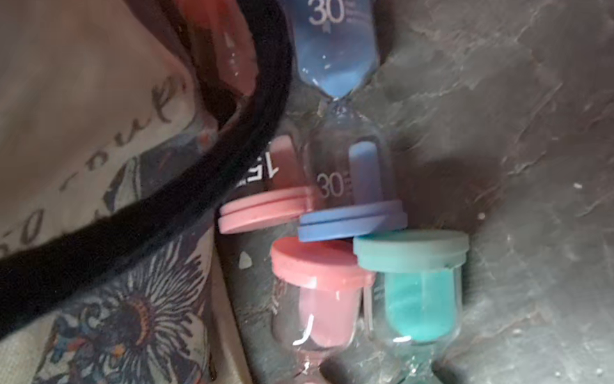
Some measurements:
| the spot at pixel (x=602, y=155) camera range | 0.15 m |
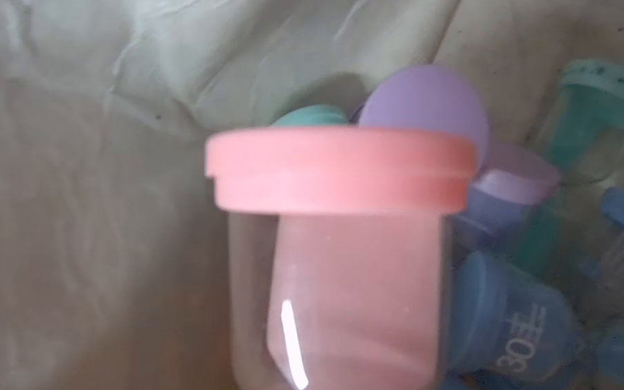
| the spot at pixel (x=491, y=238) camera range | 0.18 m |
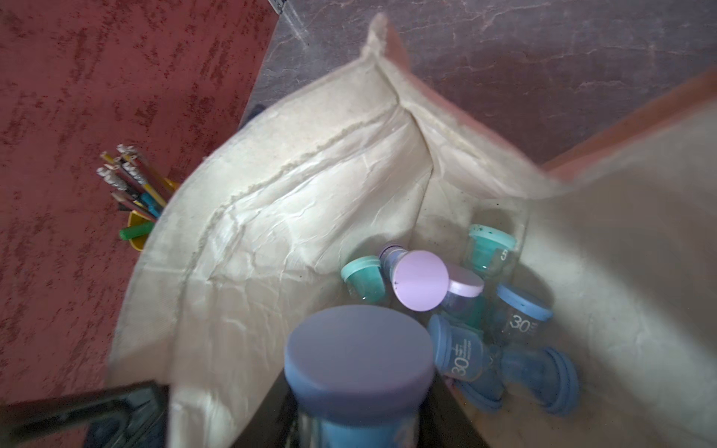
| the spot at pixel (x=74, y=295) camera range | 0.37 m |
